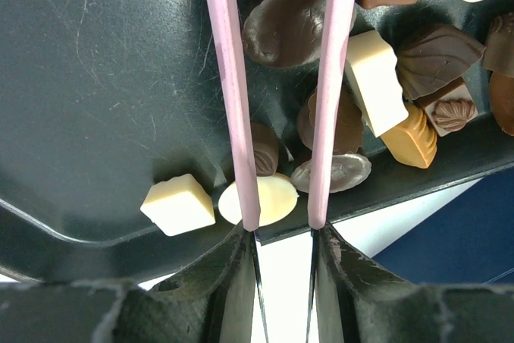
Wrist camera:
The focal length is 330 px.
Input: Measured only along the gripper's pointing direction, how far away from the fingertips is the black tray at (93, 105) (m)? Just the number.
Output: 0.025
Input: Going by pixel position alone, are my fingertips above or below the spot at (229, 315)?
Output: above
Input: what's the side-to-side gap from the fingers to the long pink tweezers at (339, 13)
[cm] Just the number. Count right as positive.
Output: +1.4
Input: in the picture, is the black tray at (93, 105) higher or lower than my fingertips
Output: higher
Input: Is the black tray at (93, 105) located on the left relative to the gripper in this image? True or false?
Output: true
